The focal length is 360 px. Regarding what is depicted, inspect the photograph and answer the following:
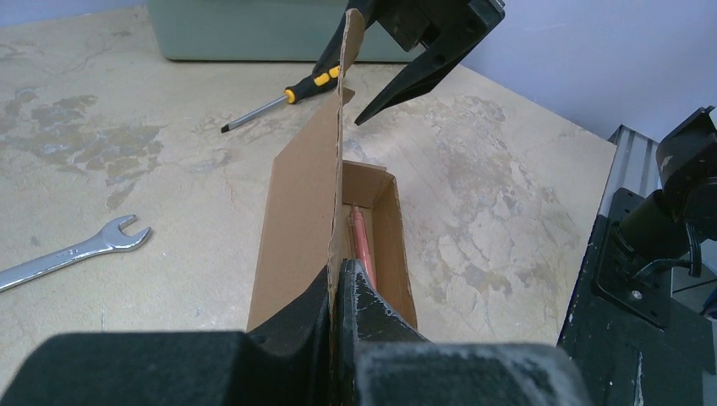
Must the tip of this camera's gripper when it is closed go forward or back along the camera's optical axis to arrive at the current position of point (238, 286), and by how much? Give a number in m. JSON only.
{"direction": "forward", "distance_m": 0.135}

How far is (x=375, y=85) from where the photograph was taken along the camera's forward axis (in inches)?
21.10

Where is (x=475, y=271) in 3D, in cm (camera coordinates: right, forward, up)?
(10.5, 34.3, -6.2)

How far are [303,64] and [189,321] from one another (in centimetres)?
39.8

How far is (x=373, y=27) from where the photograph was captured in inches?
20.35

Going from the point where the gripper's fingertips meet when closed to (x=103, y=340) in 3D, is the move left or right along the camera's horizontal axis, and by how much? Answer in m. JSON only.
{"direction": "left", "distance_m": 0.017}

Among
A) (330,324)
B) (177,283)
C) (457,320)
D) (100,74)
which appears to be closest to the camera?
(330,324)

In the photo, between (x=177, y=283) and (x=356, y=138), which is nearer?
(x=177, y=283)

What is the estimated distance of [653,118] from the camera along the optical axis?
0.581 m

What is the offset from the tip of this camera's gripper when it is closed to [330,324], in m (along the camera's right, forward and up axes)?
(-0.001, -0.048, -0.008)

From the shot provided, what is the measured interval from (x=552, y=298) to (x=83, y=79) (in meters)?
0.552

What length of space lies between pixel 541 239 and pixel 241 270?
309 mm

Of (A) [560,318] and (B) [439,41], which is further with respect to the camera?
(A) [560,318]

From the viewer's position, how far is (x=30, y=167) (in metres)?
0.315

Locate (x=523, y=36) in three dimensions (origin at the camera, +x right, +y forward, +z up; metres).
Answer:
(0.275, 0.621, 0.292)

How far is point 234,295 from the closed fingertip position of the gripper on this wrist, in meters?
0.164

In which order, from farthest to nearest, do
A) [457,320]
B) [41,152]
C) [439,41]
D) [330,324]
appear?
[41,152] > [457,320] > [439,41] > [330,324]

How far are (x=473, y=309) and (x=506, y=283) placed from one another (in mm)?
49

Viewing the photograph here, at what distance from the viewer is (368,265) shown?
306mm

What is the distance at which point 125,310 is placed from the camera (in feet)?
0.830

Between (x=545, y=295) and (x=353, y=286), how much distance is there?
11.57 inches

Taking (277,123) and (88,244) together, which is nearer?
(88,244)

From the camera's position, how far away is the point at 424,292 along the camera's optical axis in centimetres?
31.7

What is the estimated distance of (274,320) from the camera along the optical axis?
0.088 meters

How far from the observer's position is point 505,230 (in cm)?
39.0

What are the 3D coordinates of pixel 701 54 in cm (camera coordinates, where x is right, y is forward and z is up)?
(47.6, 50.9, 21.4)

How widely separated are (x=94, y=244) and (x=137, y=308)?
6.6 cm
